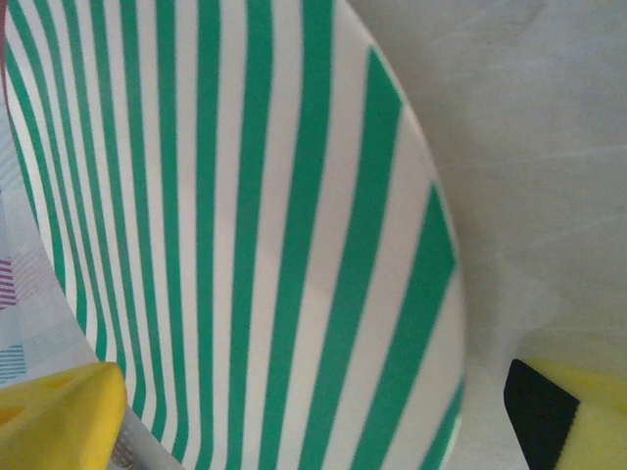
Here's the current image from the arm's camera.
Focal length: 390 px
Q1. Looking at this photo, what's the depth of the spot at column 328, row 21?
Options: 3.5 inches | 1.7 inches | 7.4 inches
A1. 3.5 inches

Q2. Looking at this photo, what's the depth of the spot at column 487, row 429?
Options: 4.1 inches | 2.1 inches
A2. 4.1 inches

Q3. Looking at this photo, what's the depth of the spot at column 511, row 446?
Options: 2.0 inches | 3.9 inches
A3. 3.9 inches

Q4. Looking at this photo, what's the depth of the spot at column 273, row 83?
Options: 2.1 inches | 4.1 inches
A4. 4.1 inches

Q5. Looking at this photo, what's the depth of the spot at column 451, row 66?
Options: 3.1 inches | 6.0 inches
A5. 3.1 inches

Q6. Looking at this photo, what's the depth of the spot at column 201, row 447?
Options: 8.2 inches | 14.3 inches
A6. 8.2 inches

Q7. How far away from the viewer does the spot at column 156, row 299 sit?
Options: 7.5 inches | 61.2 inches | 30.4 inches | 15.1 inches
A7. 7.5 inches

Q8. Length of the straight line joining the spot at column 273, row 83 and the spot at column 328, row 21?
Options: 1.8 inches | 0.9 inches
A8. 0.9 inches

